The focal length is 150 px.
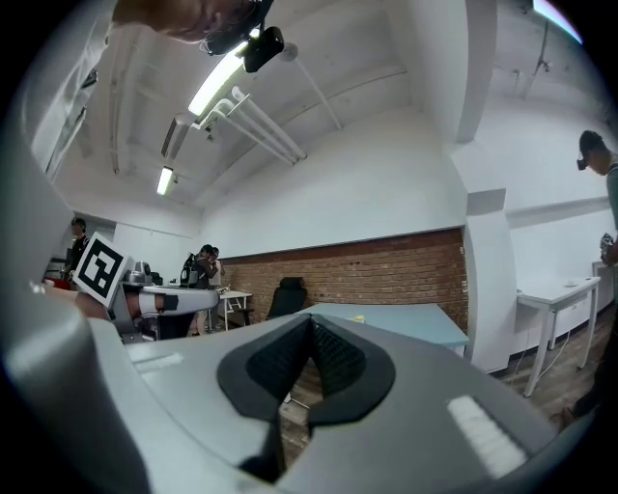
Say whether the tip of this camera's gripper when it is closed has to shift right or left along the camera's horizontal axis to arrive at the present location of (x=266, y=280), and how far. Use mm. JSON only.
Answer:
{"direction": "left", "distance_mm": 710}

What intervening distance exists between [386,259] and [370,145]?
4.424ft

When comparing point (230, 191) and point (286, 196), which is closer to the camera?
point (286, 196)

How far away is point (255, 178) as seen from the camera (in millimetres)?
2653

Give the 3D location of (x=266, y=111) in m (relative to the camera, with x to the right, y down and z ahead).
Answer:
(-0.600, -1.750, 1.525)

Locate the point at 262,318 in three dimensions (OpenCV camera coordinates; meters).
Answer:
(-0.792, 1.245, 2.103)

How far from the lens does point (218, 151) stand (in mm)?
2121

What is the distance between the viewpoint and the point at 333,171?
5.622 feet

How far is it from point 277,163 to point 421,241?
8.018 feet

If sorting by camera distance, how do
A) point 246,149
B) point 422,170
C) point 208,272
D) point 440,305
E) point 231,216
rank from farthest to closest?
point 231,216 → point 246,149 → point 208,272 → point 422,170 → point 440,305

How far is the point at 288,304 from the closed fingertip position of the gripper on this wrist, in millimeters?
1670

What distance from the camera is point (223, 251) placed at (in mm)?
2858

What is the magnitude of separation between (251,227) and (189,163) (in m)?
1.946

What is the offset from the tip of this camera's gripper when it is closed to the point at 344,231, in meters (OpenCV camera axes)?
(0.352, -0.162, 1.408)

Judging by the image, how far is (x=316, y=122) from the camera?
1741 mm

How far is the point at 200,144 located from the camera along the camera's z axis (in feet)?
6.087

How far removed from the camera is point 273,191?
2.258m

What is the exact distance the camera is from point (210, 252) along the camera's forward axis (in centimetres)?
211.3

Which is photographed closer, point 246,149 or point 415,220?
point 415,220

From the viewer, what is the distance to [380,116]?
4.830ft

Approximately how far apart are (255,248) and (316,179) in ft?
4.607

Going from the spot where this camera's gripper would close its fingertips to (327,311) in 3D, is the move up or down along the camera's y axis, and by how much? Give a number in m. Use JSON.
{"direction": "down", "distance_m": 0.601}

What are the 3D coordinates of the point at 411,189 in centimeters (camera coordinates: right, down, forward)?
(96.9, -50.1, 120.3)

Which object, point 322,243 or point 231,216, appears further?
point 231,216

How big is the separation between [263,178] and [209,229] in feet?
7.752

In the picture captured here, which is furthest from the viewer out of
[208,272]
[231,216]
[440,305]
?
[231,216]

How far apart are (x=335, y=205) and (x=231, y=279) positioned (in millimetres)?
2535
